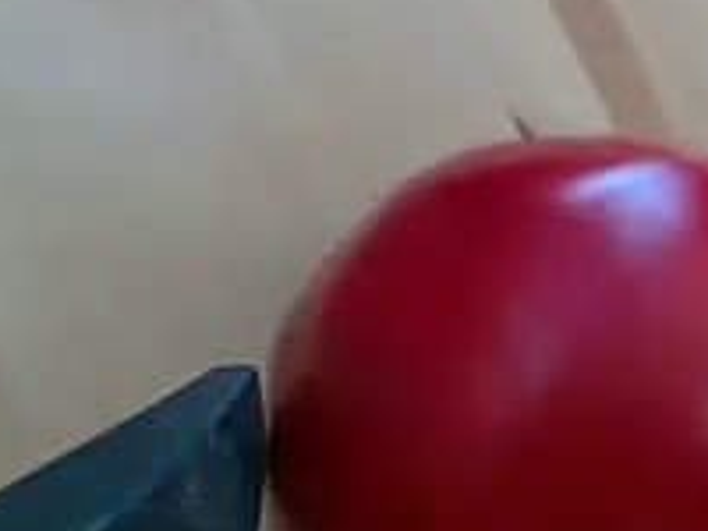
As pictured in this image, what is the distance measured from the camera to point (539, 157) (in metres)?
0.111

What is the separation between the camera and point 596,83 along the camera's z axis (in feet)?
0.521

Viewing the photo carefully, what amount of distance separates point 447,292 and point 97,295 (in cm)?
6.2

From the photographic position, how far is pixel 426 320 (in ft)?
0.341

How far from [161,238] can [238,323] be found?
0.049 feet

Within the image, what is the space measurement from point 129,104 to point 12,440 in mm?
45

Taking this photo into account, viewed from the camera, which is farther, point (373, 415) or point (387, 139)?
point (387, 139)

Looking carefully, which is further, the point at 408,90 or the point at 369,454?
the point at 408,90

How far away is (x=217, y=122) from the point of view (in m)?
0.156

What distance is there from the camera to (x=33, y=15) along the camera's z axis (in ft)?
0.515

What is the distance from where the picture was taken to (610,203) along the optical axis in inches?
4.11

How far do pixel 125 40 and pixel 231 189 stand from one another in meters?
0.025

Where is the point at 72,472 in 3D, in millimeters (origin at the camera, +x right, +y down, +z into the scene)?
(-19, 14, 84)

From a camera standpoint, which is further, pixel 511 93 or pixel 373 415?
pixel 511 93

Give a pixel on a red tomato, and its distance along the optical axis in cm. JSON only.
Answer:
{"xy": [592, 458], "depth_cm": 9.7}

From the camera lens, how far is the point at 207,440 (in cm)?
9.1

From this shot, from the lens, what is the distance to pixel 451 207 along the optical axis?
0.109 m

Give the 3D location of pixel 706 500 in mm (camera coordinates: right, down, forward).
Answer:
(30, 20, 96)
